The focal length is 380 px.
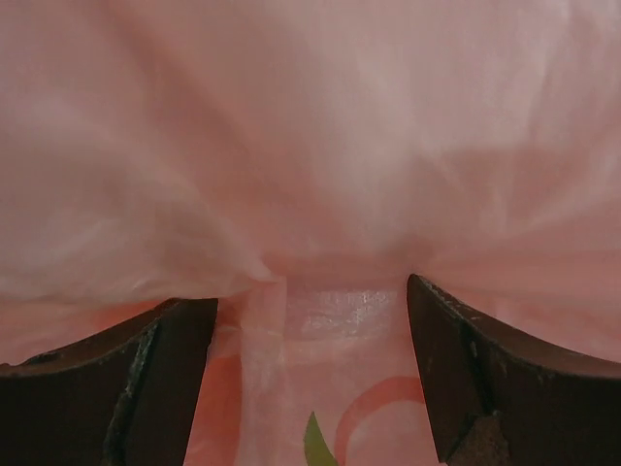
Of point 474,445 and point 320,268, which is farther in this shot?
point 320,268

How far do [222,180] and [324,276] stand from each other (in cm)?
4.9

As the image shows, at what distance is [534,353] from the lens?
0.240 ft

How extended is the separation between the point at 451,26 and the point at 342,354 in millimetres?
117

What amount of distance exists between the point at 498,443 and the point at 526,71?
11.7 centimetres

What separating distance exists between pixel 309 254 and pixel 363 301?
28mm

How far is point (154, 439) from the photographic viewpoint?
0.090m

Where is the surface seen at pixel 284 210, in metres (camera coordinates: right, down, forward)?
(-0.011, -0.008, 0.130)

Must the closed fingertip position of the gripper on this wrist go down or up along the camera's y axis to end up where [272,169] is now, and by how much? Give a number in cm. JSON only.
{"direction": "up", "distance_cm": 4.0}

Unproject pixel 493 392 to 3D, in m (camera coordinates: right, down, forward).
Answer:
(0.036, 0.032, 0.075)

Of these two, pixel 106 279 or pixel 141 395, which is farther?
pixel 106 279

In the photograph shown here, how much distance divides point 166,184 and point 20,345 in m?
0.069

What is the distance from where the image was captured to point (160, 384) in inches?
3.67

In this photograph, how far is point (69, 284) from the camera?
0.122 metres

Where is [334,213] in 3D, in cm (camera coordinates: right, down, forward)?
(0.6, -0.7, 12.9)

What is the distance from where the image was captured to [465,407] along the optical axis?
3.53 inches

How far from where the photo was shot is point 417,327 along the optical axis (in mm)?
131

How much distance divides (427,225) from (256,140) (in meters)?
0.067

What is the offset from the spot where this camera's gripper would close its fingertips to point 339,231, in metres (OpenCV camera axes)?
(0.010, -0.020, -0.018)

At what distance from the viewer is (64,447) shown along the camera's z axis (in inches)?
2.44

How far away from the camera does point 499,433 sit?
2.90 inches

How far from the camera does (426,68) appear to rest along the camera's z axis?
0.125m

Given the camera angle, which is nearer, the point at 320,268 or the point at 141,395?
the point at 141,395

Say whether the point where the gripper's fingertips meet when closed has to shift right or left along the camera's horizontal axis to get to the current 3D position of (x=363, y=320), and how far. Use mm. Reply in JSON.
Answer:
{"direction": "right", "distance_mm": 19}

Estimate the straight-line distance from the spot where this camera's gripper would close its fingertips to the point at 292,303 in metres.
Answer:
0.015
